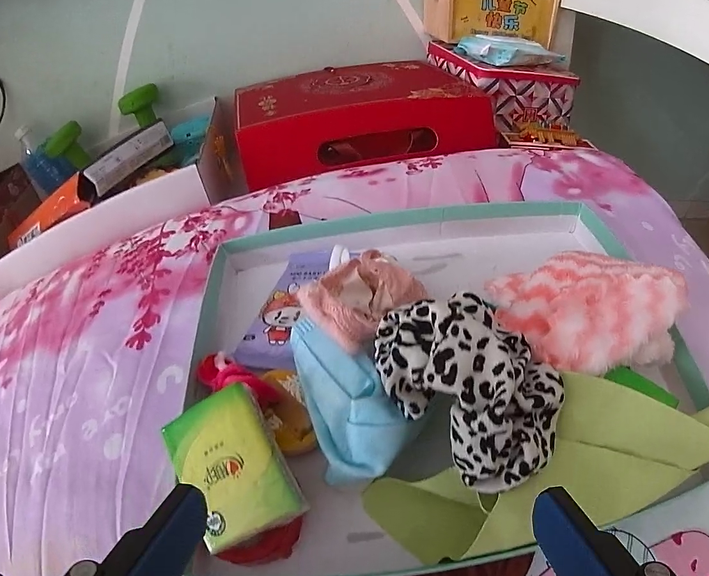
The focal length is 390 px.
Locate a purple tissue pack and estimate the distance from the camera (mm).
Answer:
[276, 320], 239 mm

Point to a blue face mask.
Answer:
[350,406]

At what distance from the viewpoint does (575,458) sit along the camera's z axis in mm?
132

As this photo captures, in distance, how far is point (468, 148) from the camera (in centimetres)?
50.0

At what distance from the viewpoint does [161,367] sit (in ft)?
0.822

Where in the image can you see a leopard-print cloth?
(478, 369)

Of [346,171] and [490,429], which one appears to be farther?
[346,171]

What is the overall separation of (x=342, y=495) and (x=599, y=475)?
123 mm

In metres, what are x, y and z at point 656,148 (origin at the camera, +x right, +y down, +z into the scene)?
(0.886, -0.486, 0.884)

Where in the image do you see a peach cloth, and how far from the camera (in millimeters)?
(366, 296), 198 millimeters

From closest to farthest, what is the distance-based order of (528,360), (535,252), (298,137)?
(528,360) < (535,252) < (298,137)

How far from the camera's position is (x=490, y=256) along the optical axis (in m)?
0.286

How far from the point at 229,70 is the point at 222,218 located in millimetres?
405

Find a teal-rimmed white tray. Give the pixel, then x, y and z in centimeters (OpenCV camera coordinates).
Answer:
[494, 211], at (10.7, -6.3, 29.1)

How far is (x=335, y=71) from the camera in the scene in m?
0.593

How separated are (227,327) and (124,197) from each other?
0.812 feet

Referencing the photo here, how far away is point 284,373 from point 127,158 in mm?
391

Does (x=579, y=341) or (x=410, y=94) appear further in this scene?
(x=410, y=94)

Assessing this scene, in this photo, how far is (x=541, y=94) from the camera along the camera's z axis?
531 millimetres

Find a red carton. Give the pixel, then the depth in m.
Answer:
[359,112], 0.457 m

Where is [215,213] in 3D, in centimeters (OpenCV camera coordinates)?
(-13.9, -8.0, 37.7)

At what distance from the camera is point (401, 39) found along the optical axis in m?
0.622

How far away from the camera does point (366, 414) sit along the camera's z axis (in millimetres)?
149
